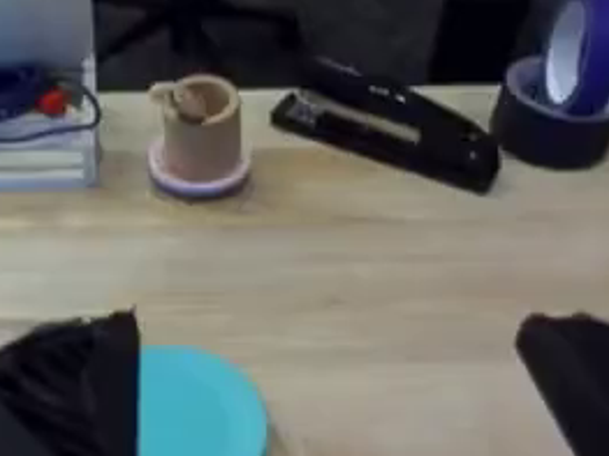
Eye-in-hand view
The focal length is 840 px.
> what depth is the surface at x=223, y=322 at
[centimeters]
56.0 centimeters
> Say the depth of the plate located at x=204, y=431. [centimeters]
48.8 centimeters
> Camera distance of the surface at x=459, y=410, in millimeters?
533 millimeters
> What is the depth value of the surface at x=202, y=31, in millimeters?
2311 millimeters
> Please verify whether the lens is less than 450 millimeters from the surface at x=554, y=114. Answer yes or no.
no
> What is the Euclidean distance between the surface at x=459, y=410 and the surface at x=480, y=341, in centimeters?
6.1 centimeters
